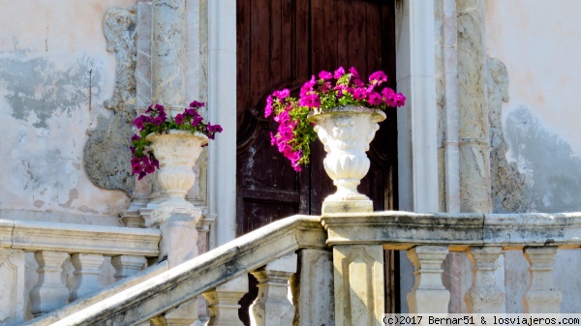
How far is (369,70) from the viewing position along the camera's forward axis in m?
19.9

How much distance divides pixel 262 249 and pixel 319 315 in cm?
50

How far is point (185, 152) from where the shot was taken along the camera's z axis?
49.3ft

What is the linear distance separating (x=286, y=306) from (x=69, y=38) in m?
5.61

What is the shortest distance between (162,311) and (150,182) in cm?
576

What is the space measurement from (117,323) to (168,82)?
634 centimetres

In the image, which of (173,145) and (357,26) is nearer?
(173,145)

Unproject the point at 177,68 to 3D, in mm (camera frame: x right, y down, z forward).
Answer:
(-819, -689, 17359)

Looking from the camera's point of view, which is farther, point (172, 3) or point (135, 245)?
point (172, 3)

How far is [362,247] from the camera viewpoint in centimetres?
1223

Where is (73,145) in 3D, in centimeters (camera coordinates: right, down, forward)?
(-152, -12, 1670)

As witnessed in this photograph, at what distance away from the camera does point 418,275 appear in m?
12.2

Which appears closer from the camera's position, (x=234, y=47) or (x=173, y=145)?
(x=173, y=145)

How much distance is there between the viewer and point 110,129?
17.0 meters

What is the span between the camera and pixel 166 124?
1494 cm

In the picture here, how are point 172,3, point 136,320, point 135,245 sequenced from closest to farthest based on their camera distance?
point 136,320 < point 135,245 < point 172,3

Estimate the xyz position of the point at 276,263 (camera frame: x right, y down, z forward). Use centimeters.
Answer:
(-7, 50, 1198)

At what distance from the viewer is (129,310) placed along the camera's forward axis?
1110 cm

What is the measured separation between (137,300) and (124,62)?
6.33 m

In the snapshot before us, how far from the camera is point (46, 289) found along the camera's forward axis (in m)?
13.2

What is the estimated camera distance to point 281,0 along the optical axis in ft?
63.0

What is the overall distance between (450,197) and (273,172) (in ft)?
5.11

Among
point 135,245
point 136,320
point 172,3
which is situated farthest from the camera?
point 172,3
